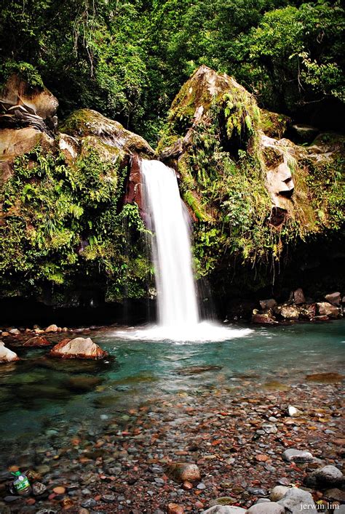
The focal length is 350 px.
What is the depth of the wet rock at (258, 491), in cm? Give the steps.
Edges: (247, 489), (267, 494)
True span ≈ 15.8 cm
Span in pixels = √((267 − 247)² + (494 − 489)²) = 21 px
Depth = focal length × true span / span in pixels = 350 × 15.8 / 21 = 263.3 cm
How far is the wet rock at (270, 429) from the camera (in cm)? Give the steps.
Edges: (262, 429), (277, 428)
True span ≈ 15.9 cm
Span in pixels = √((277 − 262)² + (429 − 428)²) = 15 px
Depth = focal length × true span / span in pixels = 350 × 15.9 / 15 = 371.0 cm
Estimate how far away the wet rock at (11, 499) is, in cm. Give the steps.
Edges: (3, 500), (21, 496)
True span ≈ 13.8 cm
Span in pixels = √((21 − 3)² + (500 − 496)²) = 18 px
Depth = focal length × true span / span in pixels = 350 × 13.8 / 18 = 268.3 cm
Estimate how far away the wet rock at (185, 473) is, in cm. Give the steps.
Edges: (166, 470), (200, 470)
True span ≈ 28.4 cm
Span in pixels = 200 − 166 = 34 px
Depth = focal length × true span / span in pixels = 350 × 28.4 / 34 = 292.4 cm
